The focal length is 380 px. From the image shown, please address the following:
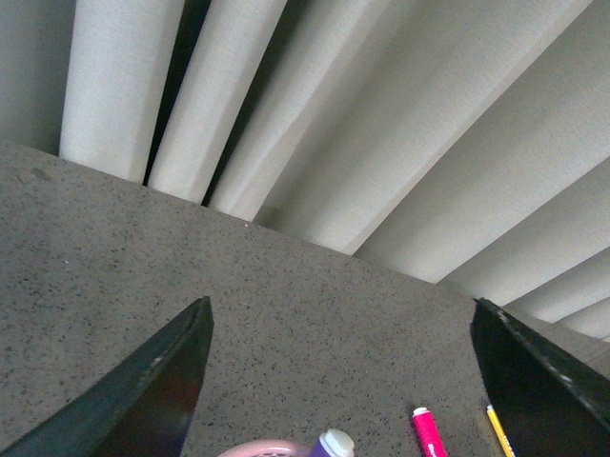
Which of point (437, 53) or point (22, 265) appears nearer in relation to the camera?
point (22, 265)

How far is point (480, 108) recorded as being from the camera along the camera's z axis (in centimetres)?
29.6

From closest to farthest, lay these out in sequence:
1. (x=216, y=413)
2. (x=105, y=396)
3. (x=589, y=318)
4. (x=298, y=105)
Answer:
(x=105, y=396), (x=216, y=413), (x=298, y=105), (x=589, y=318)

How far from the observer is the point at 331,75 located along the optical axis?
27.6 cm

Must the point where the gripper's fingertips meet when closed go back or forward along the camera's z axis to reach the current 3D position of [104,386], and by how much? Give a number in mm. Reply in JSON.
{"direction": "back", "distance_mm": 35}

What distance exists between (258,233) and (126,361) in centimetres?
31.5

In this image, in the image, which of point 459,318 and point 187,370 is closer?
point 187,370

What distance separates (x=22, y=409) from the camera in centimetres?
19.8

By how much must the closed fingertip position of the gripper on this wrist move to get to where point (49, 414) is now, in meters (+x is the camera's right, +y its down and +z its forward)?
(-0.146, 0.076, 0.100)

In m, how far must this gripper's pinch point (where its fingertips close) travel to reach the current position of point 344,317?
0.276

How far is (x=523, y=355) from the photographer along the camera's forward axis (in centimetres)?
7.8

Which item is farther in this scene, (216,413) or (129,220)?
(129,220)

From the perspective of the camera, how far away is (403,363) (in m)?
0.368

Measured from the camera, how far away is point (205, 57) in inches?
10.59

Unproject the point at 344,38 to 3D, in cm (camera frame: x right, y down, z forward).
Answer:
(2.7, -13.1, 25.4)

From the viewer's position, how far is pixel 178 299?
0.290 metres

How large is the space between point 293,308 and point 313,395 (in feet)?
0.254

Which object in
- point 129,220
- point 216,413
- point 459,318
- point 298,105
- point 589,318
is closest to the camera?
point 216,413

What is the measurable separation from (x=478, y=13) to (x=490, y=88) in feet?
0.173

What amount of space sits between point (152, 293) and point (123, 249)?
0.044 m

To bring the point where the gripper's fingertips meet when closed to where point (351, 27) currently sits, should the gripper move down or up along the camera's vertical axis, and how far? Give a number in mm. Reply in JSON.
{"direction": "up", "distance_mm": 158}

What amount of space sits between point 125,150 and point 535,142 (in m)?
0.372

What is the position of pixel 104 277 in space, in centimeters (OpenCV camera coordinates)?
(-14.4, 3.1, 27.1)

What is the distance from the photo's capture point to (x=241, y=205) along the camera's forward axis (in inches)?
14.57

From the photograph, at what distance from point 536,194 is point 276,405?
31.7cm

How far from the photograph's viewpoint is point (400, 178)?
0.353 m

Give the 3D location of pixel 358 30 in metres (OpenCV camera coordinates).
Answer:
(0.036, -0.137, 0.254)
